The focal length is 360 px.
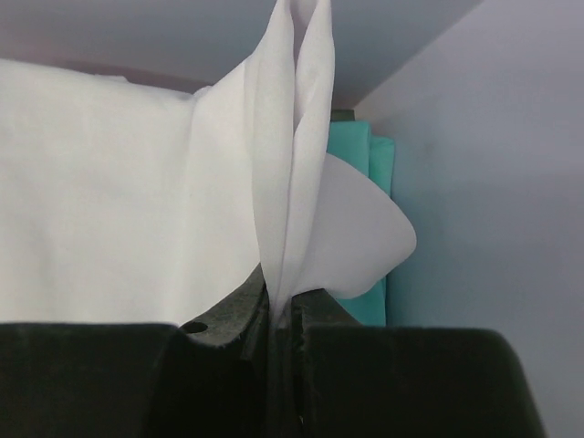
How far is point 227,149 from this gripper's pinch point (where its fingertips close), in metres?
0.06

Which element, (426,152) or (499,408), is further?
(426,152)

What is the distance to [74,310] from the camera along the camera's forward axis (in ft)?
0.55

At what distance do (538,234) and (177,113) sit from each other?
17.9cm

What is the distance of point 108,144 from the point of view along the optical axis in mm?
178

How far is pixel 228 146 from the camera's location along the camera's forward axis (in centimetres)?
16.5

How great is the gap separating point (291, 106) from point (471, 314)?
0.15 m

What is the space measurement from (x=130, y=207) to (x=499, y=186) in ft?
0.59

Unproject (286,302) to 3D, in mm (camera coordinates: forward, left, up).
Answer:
(103, 4, -24)

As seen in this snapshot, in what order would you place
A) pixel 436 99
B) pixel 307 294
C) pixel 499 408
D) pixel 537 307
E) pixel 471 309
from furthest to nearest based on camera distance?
pixel 436 99, pixel 471 309, pixel 537 307, pixel 307 294, pixel 499 408

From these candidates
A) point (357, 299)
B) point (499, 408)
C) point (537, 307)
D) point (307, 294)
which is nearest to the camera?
point (499, 408)

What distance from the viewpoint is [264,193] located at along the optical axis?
10.2 centimetres

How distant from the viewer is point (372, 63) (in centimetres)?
23.9

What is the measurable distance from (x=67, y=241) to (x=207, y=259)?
0.227 feet

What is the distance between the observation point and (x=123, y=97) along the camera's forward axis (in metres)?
0.18

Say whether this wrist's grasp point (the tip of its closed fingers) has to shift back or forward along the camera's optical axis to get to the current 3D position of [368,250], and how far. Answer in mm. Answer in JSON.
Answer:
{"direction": "back", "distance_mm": 21}

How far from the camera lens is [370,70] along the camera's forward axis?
0.25 metres

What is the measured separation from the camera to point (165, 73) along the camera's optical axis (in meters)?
0.24

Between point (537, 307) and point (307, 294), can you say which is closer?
point (307, 294)

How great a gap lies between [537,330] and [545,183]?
6.4cm

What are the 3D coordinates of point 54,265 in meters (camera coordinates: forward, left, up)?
(0.167, 0.115, -0.023)

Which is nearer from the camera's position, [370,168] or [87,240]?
[87,240]

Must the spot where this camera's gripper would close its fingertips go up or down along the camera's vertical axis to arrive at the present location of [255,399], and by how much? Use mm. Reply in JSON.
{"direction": "down", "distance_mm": 18}

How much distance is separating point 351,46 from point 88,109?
0.499 feet

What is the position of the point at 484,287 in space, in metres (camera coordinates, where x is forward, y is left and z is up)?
(0.181, -0.094, -0.036)

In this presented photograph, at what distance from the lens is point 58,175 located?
172 mm

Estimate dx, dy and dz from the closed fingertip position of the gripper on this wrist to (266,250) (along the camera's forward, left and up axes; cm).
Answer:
(-4.7, 0.4, 0.9)
